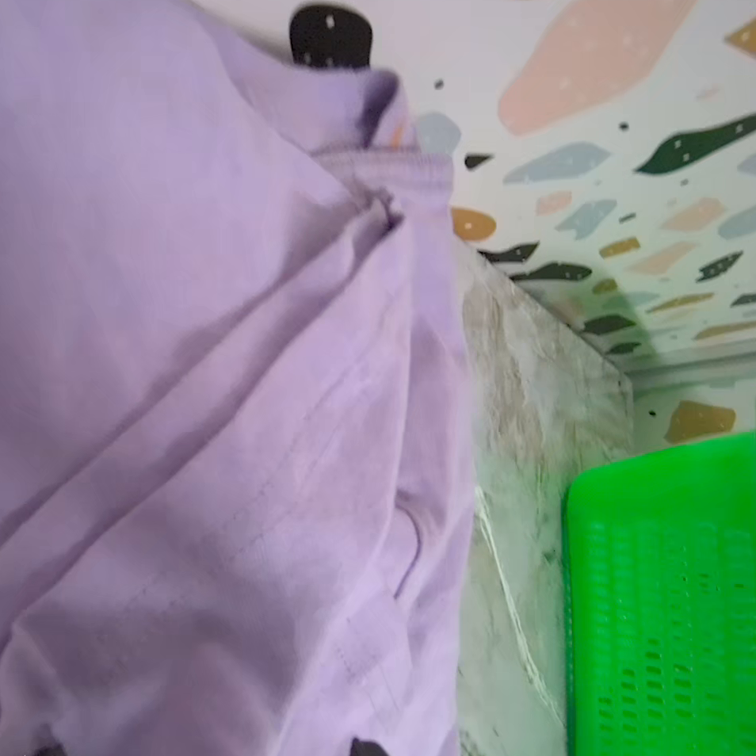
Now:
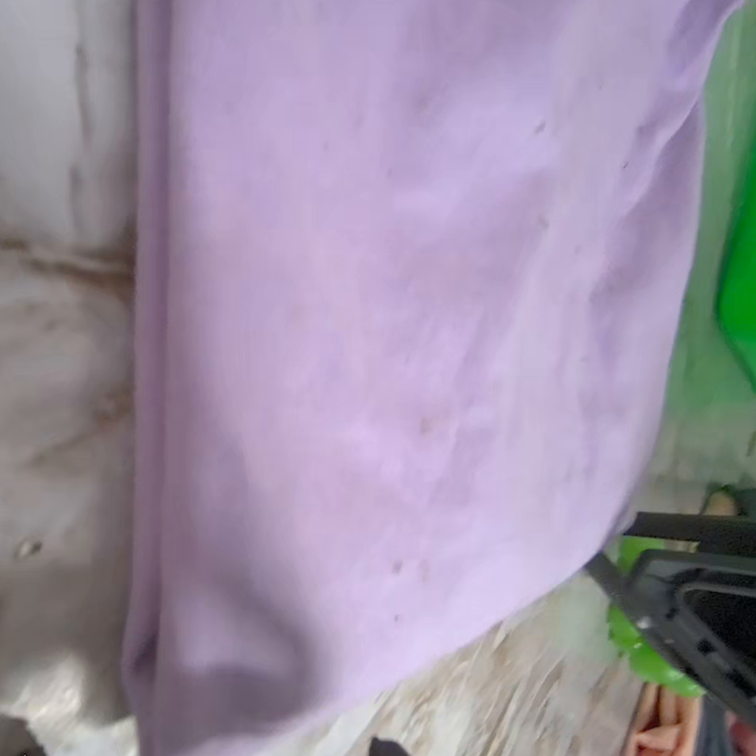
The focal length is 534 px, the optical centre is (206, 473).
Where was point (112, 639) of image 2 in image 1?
out of view
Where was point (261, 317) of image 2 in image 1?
out of view
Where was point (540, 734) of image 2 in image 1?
out of view
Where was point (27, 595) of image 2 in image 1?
out of view
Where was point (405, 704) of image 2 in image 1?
out of view
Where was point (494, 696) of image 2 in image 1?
out of view
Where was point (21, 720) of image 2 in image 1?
out of view
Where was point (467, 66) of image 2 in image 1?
out of view
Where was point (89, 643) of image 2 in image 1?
out of view
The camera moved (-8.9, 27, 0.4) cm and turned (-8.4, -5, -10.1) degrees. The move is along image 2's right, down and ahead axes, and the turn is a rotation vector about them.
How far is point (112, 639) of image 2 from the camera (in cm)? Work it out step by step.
In image 1: out of view, so can't triangulate
Depth: about 10.2 cm
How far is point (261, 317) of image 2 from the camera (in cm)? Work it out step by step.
In image 1: out of view, so can't triangulate
Depth: about 8.6 cm
